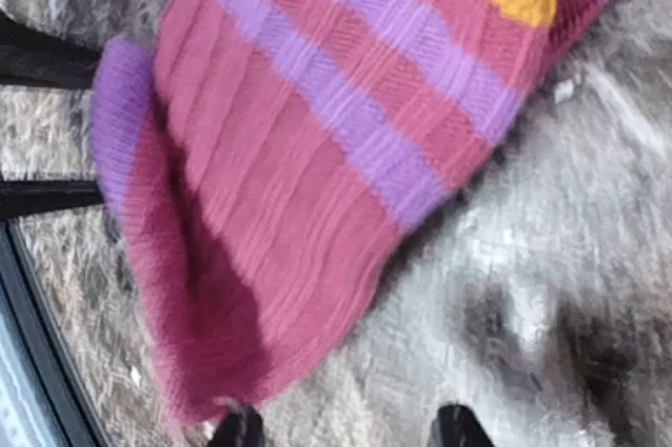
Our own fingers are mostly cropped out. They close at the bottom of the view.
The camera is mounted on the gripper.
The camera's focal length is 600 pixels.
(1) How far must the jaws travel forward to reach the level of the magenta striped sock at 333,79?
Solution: approximately 4.7 cm
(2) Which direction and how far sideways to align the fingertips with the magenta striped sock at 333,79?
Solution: left by 0.4 cm
